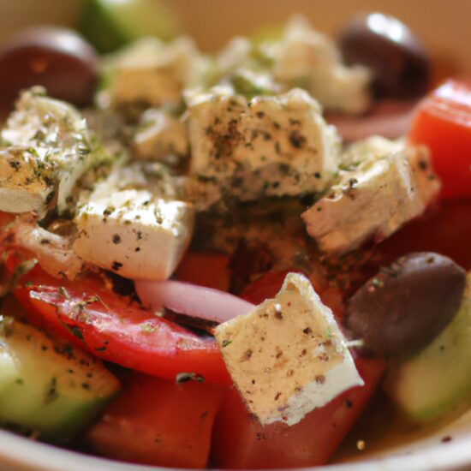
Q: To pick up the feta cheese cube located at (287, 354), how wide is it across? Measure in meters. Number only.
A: 0.020
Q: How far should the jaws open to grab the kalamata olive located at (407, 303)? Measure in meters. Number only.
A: 0.015
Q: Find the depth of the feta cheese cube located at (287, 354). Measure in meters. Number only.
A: 0.148
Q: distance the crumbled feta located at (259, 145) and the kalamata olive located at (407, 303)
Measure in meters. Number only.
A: 0.040
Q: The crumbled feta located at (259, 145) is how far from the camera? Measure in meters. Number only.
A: 0.171
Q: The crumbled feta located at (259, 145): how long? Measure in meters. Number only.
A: 0.028
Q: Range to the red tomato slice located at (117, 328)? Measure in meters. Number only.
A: 0.155
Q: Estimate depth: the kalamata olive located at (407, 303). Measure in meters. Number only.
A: 0.159
